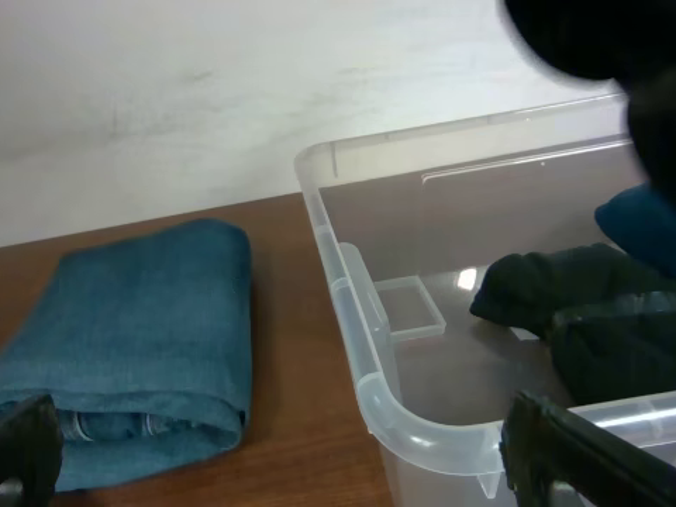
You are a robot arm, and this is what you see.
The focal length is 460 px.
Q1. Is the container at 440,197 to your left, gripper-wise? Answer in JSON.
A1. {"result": false}

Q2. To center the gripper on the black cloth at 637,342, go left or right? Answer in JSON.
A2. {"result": "right"}

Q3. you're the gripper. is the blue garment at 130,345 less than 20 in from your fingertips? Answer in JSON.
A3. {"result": true}

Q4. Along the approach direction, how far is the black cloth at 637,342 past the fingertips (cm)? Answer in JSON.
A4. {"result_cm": 14.0}

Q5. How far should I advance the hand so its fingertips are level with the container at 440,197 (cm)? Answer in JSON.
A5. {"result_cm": 28.6}

